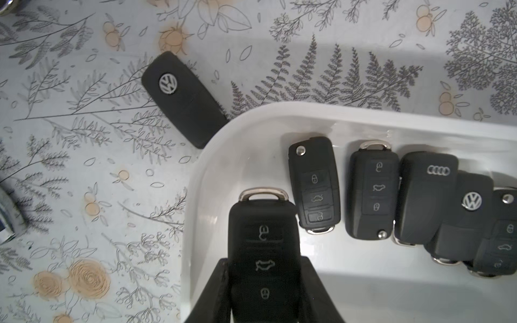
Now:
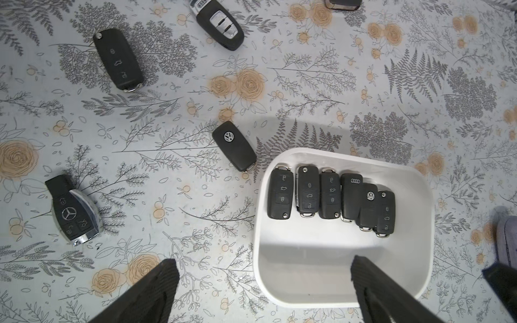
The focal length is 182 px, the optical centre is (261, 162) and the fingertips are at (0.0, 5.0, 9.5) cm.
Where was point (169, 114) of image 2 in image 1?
[78, 51]
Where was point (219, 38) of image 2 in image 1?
out of view
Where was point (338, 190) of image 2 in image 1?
[392, 187]
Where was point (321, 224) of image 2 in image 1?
[349, 245]
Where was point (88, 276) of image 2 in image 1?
[28, 276]
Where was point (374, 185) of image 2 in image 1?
[484, 177]
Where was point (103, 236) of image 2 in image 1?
[32, 234]
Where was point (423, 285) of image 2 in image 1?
out of view
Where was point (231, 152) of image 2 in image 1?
[178, 114]
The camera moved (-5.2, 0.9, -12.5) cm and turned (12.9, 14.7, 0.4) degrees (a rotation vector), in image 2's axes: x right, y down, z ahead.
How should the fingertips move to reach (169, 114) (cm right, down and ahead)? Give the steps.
In image 1: (78, 51)
Lens distortion: small
Without the rotation = (78, 51) rotated by (-12.9, -14.7, -0.4) degrees = (-14, 75)
Disparity in x = -14 − 169 = -183 px
Pixels from centre = -14 − 261 = -275 px
Depth = (focal length × move right − pixels from centre × move ahead) / disparity = (182 × (-5.2) − (-275) × (-12.5)) / (-183) = (-946.4 − 3437.5) / (-183) = -4383.9 / (-183) = 24.0 cm
Right of the camera ≈ -12.2 cm
Down from the camera ≈ -5.9 cm
From the fingertips = (right, down, depth) − fingertips = (-12.2, -5.9, 24.0) − (0.0, 5.0, 9.5) = (-12.2, -10.9, 14.5) cm
Would closing now pinch that exact spot? no
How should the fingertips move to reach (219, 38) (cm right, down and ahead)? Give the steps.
In image 1: out of view, so can't triangulate
Depth by eye ≈ 24.9 cm
Right of the camera ≈ -5.8 cm
Down from the camera ≈ -16.0 cm
From the fingertips = (right, down, depth) − fingertips = (-5.8, -16.0, 24.9) − (0.0, 5.0, 9.5) = (-5.8, -21.0, 15.4) cm
Would closing now pinch that exact spot? no
